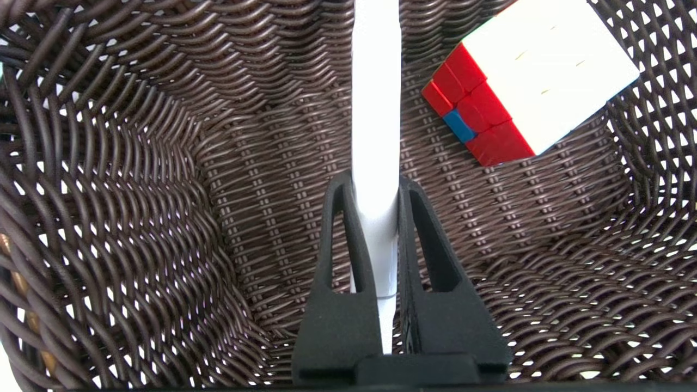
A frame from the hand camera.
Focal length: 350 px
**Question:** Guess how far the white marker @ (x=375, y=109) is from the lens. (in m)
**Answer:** The white marker @ (x=375, y=109) appears at a camera distance of 0.11 metres.

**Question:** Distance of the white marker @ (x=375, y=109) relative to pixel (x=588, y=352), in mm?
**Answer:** The actual distance between pixel (x=588, y=352) and the white marker @ (x=375, y=109) is close to 121 millimetres.

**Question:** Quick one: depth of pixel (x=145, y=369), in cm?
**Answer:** Pixel (x=145, y=369) is at a depth of 12 centimetres.

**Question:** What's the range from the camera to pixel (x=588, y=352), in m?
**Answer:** From the lens, pixel (x=588, y=352) is about 0.13 metres away.

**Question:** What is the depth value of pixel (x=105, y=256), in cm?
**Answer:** The camera sees pixel (x=105, y=256) at a depth of 12 centimetres.

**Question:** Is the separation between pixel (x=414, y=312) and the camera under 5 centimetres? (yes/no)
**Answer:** no

